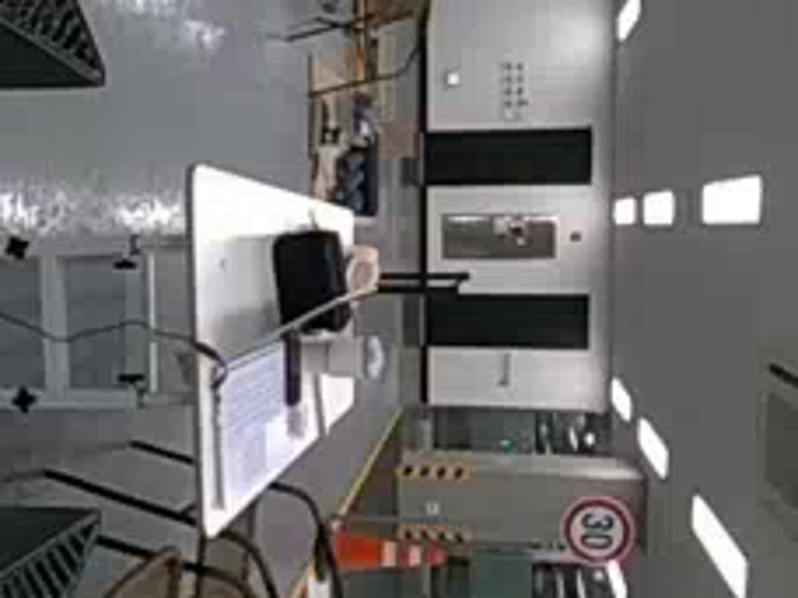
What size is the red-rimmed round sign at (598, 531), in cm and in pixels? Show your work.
Real size ≈ 44.0 cm
Endpoints: (565, 531), (635, 531)
Size in pixels = 635 − 565 = 70 px
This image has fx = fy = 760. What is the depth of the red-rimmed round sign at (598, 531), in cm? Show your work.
Depth = focal length × real size / size in pixels = 760 × 44.0 / 70 = 477.7 cm
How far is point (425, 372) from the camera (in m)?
10.10
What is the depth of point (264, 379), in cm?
145.1
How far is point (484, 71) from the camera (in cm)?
955.9
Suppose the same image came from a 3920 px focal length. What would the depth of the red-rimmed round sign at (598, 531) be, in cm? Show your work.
Depth = focal length × real size / size in pixels = 3920 × 44.0 / 70 = 2464.0 cm
